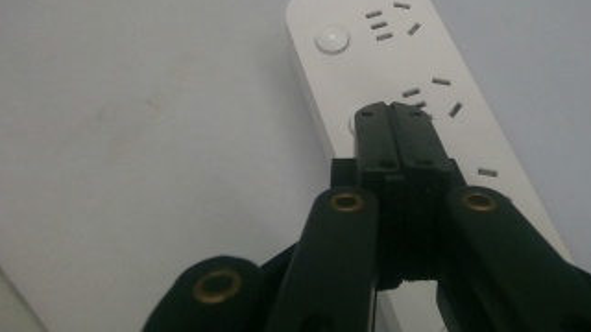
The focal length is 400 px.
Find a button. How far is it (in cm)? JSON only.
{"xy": [331, 39], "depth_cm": 17.4}
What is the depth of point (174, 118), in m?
0.19
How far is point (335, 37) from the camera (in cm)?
17.4
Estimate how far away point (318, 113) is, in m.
0.17
